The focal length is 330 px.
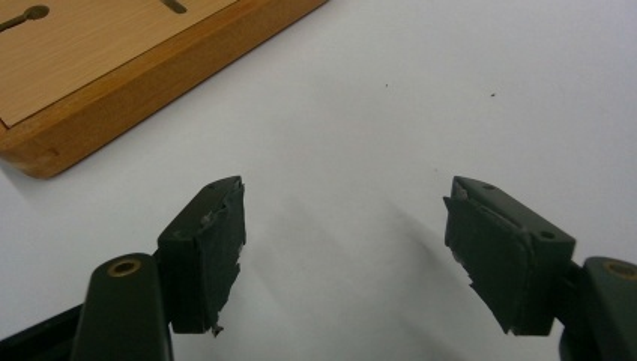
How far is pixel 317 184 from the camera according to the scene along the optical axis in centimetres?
12.7

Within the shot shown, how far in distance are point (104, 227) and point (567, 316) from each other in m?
0.136

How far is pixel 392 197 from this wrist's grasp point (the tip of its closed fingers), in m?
0.024

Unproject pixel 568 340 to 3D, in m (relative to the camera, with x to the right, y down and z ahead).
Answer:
(0.048, 0.031, 0.063)

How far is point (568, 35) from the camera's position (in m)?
0.176

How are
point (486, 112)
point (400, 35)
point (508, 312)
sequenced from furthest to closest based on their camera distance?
point (400, 35) → point (486, 112) → point (508, 312)

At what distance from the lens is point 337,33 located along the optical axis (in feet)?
0.555

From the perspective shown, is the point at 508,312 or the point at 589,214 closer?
the point at 508,312

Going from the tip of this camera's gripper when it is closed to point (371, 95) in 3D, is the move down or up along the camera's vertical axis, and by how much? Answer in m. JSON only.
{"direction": "up", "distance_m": 0.045}

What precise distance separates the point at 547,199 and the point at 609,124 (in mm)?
57

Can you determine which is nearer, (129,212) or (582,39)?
(129,212)

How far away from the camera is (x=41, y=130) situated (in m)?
0.111

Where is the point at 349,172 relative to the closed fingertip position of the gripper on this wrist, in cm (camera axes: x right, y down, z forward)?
(0.4, -1.0, 1.8)

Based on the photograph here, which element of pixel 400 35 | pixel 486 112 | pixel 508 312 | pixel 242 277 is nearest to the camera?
pixel 508 312

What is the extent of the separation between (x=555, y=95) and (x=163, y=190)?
0.590ft

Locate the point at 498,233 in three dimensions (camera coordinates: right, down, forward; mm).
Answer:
(40, 12, 72)

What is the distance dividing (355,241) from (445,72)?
9.8 centimetres

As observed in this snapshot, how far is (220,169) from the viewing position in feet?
0.424

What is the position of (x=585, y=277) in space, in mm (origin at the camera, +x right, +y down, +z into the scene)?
(50, 18, 60)

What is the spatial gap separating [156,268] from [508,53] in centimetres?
18.5

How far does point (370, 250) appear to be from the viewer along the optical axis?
4.55 inches

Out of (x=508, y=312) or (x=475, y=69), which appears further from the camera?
(x=475, y=69)

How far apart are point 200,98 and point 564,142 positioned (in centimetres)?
16.1

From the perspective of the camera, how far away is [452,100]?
150 millimetres

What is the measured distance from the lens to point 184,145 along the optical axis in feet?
0.439

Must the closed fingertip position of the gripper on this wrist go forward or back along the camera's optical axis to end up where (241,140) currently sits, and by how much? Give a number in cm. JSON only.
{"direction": "forward", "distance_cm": 2.3}

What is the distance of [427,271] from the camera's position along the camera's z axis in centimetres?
11.3
